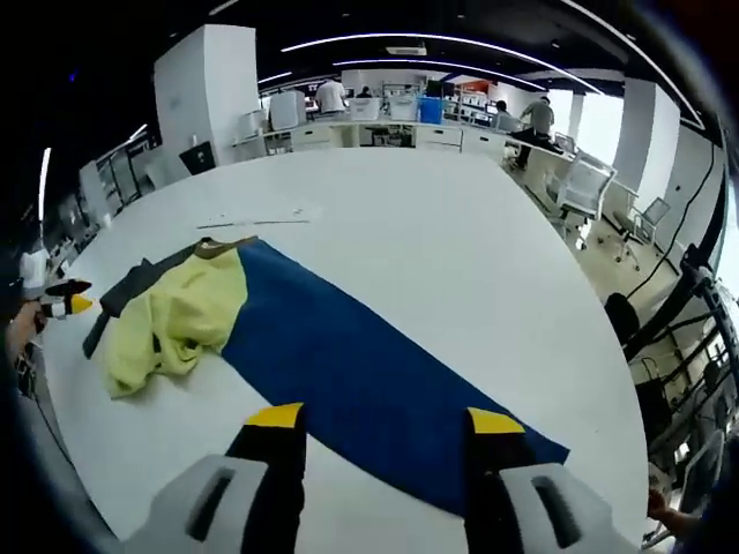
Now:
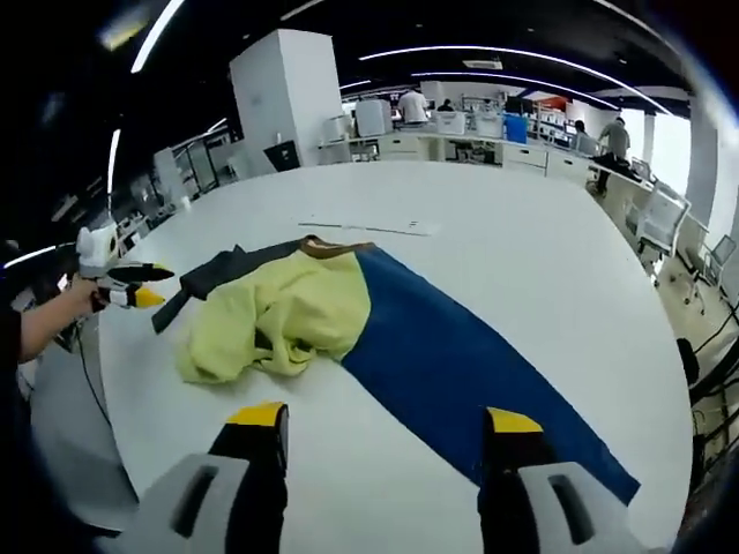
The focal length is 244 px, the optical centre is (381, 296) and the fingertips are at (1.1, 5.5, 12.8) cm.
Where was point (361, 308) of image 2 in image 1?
[234, 301]
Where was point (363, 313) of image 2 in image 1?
[235, 305]
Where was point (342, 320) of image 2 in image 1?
[216, 314]
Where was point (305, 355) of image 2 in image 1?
[191, 353]
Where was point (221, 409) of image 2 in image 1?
[139, 416]
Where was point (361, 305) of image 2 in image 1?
[235, 298]
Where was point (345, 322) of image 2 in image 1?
[219, 316]
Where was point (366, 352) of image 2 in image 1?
[242, 343]
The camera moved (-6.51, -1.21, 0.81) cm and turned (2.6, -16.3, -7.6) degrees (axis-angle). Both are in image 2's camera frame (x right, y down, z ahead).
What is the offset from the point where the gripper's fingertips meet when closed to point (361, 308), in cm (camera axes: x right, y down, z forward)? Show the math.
Same point in image 1: (234, 301)
Lens distortion: too large to triangulate
Depth by eye ≈ 27.2 cm
Right of the camera = (x - centre x) * depth / focal length = (361 - 381) * 27.2 / 244 = -2.2 cm
Down from the camera = (y - centre y) * depth / focal length = (308 - 296) * 27.2 / 244 = 1.3 cm
Offset = (right, down, depth) - fingertips = (-2.2, 1.3, 27.2) - (1.1, 5.5, 12.8) = (-3.3, -4.2, 14.4) cm
Would closing now pinch that exact spot? no
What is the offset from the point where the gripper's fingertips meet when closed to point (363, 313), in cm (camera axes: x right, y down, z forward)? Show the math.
Same point in image 1: (235, 305)
Lens distortion: too large to triangulate
Depth by eye ≈ 26.6 cm
Right of the camera = (x - centre x) * depth / focal length = (363 - 381) * 26.6 / 244 = -2.0 cm
Down from the camera = (y - centre y) * depth / focal length = (313 - 296) * 26.6 / 244 = 1.9 cm
Offset = (right, down, depth) - fingertips = (-2.0, 1.9, 26.6) - (1.1, 5.5, 12.8) = (-3.1, -3.6, 13.8) cm
Would closing now pinch that exact spot? no
